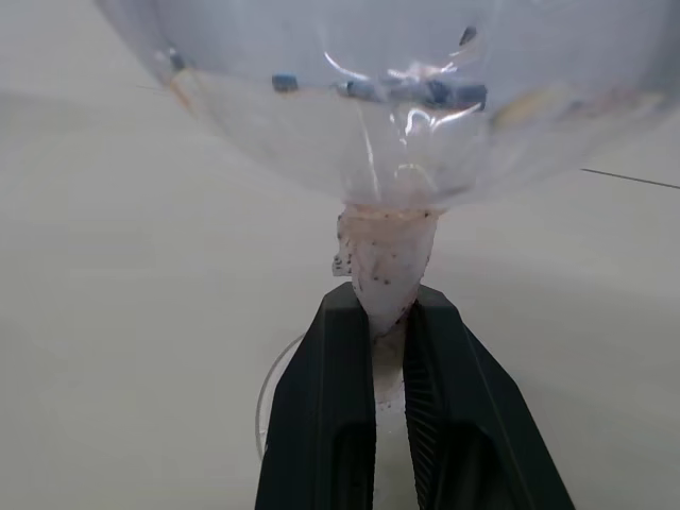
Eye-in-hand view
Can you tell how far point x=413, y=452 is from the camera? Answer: 7.6 centimeters
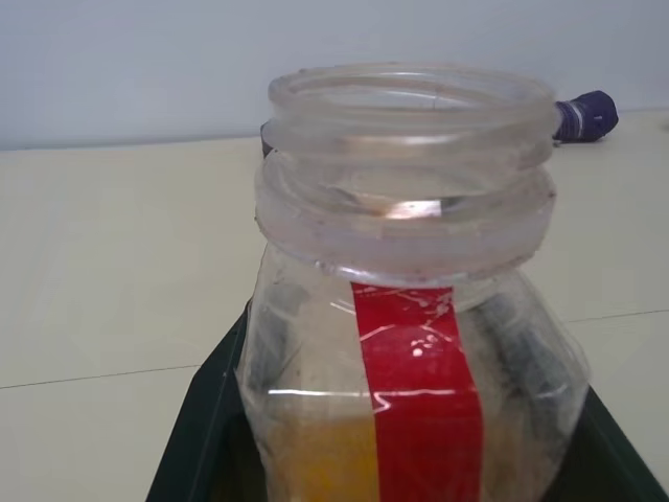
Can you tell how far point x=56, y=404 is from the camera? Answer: 20.6 centimeters
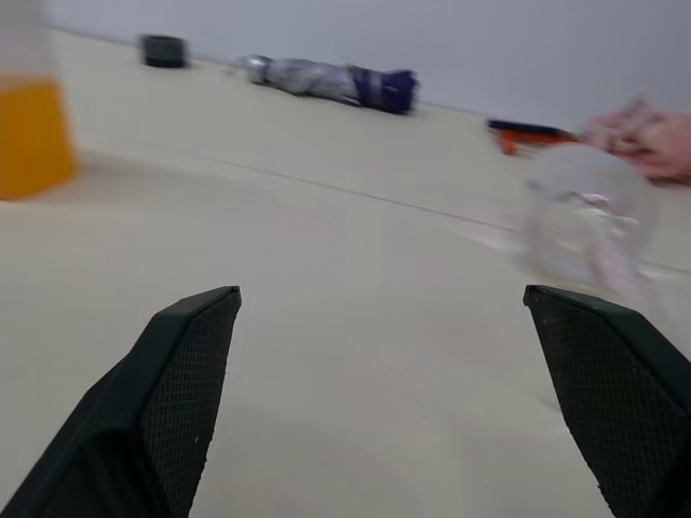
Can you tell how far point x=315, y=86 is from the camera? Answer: 55.6 centimeters
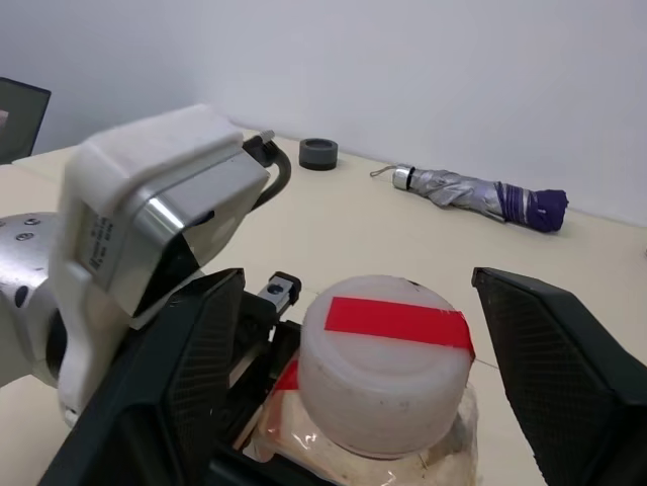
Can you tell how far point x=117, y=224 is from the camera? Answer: 9.1 centimeters
